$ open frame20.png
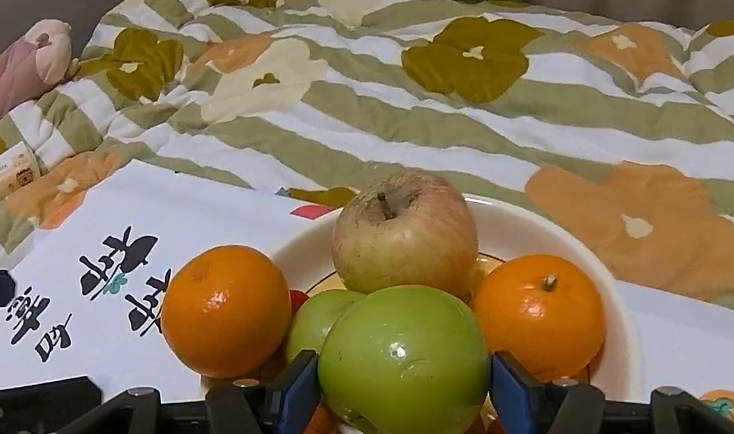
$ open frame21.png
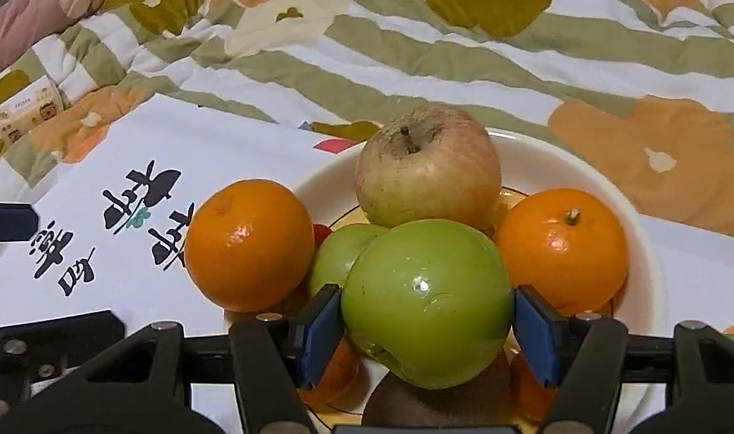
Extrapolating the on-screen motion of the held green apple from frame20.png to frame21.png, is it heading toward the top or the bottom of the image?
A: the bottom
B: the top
B
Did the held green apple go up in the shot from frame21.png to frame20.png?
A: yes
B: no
B
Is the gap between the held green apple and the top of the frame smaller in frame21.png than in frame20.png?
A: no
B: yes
B
